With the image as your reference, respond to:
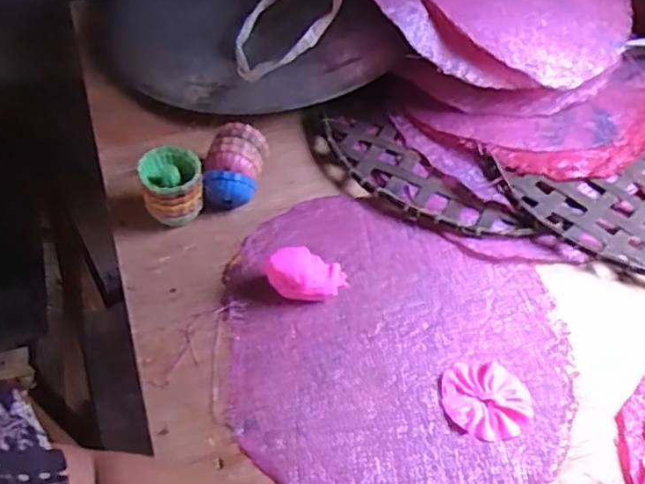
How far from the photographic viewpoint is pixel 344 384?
1.864 feet

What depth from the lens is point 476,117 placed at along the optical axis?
2.560ft

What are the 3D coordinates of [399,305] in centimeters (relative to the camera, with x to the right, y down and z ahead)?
(7.7, 6.4, 62.5)

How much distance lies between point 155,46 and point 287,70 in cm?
22.5

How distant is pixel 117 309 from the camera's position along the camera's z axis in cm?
174.8

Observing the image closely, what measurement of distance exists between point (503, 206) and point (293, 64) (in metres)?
0.290

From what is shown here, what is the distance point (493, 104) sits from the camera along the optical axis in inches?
30.71

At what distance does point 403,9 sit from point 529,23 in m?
0.157

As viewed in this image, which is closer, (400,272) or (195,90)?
(400,272)

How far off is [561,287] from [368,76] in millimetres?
344

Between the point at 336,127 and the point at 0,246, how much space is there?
610mm

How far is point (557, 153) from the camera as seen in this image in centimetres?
73.5

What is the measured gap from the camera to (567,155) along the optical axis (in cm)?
73.5

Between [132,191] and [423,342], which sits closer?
[423,342]

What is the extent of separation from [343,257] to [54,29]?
0.754m

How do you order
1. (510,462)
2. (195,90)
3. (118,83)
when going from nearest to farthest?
(510,462)
(195,90)
(118,83)

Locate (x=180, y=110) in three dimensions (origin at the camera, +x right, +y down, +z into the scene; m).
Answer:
(-0.177, -0.163, 0.775)

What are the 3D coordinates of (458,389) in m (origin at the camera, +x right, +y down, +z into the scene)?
(0.125, 0.137, 0.570)

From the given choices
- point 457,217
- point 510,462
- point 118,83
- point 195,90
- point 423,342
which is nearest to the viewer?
point 510,462

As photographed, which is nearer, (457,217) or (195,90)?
(457,217)

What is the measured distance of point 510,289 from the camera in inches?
25.24

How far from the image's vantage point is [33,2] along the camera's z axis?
1.050 meters

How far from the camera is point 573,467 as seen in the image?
1.751 feet
